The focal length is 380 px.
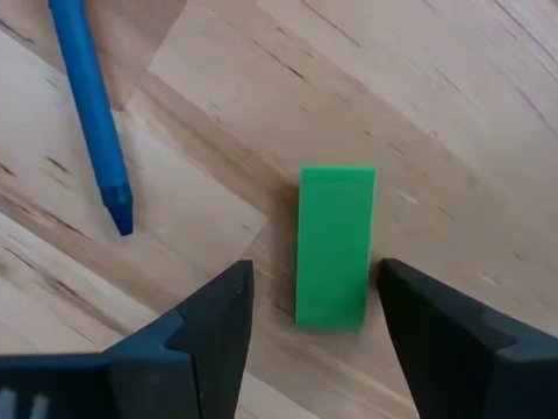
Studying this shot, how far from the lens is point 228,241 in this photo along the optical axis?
101 millimetres

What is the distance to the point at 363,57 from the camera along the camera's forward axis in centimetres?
9.1

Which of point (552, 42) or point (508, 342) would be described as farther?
point (552, 42)

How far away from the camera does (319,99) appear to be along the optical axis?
3.68 inches

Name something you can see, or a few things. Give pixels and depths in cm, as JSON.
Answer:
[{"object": "wooden table", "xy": [513, 139], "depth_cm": 9.4}]

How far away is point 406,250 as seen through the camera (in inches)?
3.96

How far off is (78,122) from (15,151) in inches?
0.74

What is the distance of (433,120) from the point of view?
0.094 m

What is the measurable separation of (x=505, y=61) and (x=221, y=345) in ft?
0.304

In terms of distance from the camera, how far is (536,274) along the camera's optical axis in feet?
0.330

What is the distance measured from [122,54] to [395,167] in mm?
74

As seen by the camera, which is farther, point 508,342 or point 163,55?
point 163,55

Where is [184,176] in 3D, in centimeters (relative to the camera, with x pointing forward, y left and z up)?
(9.8, 2.4, 0.9)

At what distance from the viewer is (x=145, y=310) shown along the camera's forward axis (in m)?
0.106

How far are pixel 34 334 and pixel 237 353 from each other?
6.5 centimetres

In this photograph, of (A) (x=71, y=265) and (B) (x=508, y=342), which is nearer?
(B) (x=508, y=342)

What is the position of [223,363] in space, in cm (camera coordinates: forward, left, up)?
(7.2, 1.1, -2.9)

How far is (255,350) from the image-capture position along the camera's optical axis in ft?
0.352
